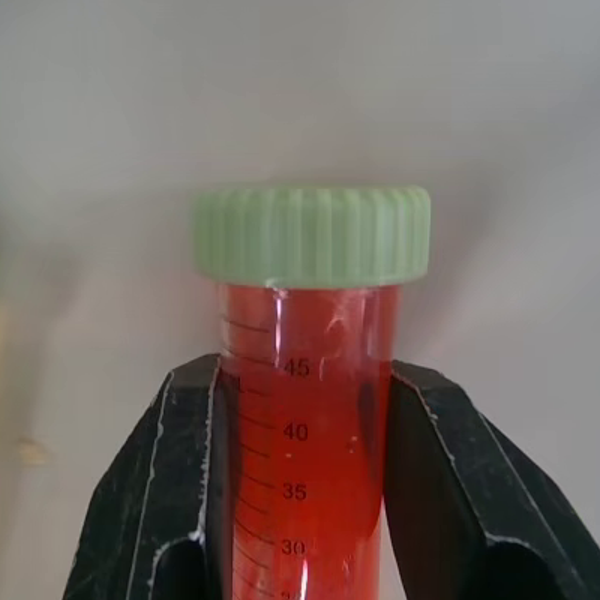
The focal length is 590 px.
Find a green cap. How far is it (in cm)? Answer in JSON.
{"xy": [291, 237], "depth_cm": 7.7}
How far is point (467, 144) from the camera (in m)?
0.100
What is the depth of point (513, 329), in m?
0.105
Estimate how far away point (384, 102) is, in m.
0.101
